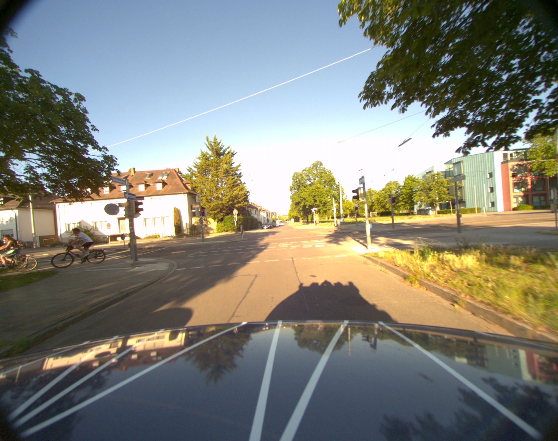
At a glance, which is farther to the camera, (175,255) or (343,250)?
(175,255)

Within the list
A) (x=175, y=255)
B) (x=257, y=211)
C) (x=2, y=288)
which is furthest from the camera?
(x=257, y=211)

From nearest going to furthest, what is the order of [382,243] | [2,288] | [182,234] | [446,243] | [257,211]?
[2,288] < [446,243] < [382,243] < [182,234] < [257,211]

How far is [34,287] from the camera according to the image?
6.46 meters

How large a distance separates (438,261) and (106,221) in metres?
44.5

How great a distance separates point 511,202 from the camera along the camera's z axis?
135 feet

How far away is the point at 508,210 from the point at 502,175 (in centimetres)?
768

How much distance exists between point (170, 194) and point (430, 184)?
51352mm

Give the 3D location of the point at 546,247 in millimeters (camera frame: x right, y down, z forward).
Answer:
(9339, 874, 6866)

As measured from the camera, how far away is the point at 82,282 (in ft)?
22.2

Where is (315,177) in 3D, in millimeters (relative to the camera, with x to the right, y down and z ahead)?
(7266, -9437, 40728)

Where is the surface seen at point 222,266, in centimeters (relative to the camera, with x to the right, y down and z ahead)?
(-233, 176, 795)

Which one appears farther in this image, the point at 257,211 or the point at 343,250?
the point at 257,211

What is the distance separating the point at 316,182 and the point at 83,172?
35727 mm

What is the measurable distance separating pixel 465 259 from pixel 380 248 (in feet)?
15.6

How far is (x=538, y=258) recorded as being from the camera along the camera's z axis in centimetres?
546

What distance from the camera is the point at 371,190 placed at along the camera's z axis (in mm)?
71504

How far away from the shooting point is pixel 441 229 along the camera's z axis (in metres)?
16.7

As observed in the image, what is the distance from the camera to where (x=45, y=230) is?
36.6m

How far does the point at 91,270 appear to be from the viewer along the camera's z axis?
889 cm

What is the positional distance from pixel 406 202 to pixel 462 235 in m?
43.9

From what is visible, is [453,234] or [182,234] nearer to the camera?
[453,234]

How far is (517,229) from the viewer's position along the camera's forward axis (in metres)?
12.6
